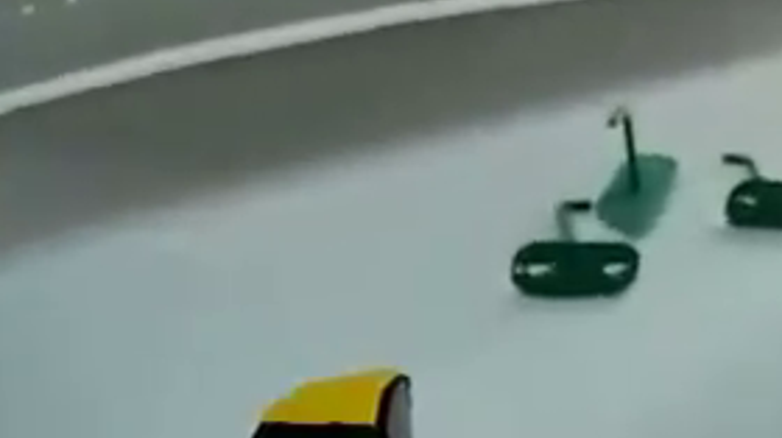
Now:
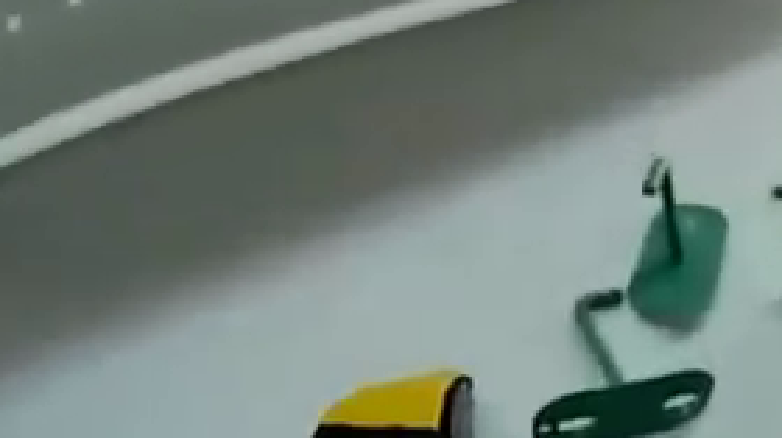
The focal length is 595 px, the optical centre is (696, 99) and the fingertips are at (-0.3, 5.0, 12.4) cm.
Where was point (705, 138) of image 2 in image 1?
[675, 114]
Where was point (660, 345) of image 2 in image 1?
[610, 235]
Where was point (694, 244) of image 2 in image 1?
[649, 180]
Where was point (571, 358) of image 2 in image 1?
[547, 233]
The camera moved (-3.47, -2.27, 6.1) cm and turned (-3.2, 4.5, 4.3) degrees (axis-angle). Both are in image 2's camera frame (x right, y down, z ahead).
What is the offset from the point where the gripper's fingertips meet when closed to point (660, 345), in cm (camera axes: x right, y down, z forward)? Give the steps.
Match in image 1: (610, 235)
Lens distortion: too large to triangulate
Estimated depth ≈ 15.2 cm
Right of the camera ≈ -1.0 cm
Down from the camera ≈ 6.7 cm
Offset = (right, down, depth) - fingertips = (-1.0, 6.7, 15.2) - (-0.3, 5.0, 12.4) = (-0.7, 1.7, 2.8) cm
Would closing now pinch that exact spot? no
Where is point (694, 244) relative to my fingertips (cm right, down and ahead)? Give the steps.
Match in image 1: (649, 180)
Lens distortion: small
Without the rotation = (649, 180) rotated by (3.2, -4.5, -4.3) degrees = (607, 152)
Parallax in y = 152 - 244 = -92 px
Pixels from centre = 152 - 99 = 53 px
Depth = (focal length · move down - pixels from centre · move ahead) / parallax = (595 · (-2.27) - 53 · 6.1) / (-92) = (-1350.65 - 323.3) / (-92) = -1673.95 / (-92) = 18.2 cm
Right of the camera = (x - centre x) · depth / focal length = (694 - 696) · 18.2 / 595 = -0.1 cm
Down from the camera = (y - centre y) · depth / focal length = (244 - 99) · 18.2 / 595 = 4.4 cm
Offset = (right, down, depth) - fingertips = (-0.1, 4.4, 18.2) - (-0.3, 5.0, 12.4) = (0.2, -0.6, 5.8) cm
Would closing now pinch that exact spot? no
